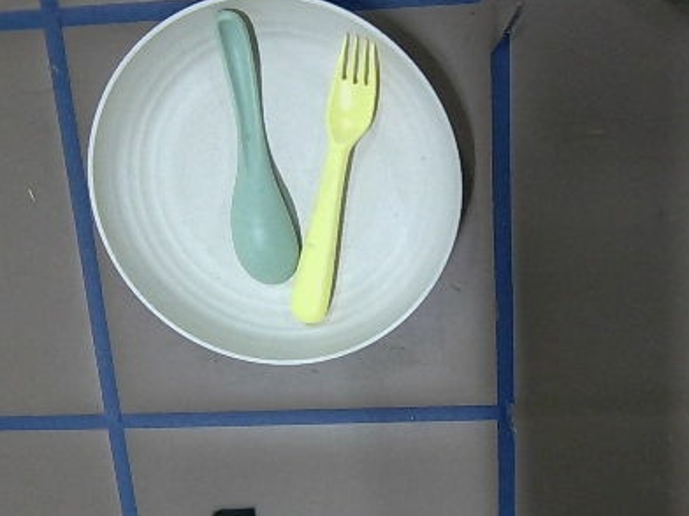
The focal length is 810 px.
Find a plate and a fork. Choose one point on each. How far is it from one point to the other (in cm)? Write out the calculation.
Plate: pixel (157, 195), depth ≈ 46.0 cm
Fork: pixel (329, 206), depth ≈ 44.9 cm
Difference across the image ≈ 9.8 cm
Depth difference = 46.0 − 44.9 = 1.1 cm
Total distance = √(difference across the image² + depth difference²) = √(9.8² + 1.1²) = 9.9 cm
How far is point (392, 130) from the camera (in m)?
0.447
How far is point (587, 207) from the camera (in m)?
0.453
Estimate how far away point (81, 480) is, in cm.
51.3
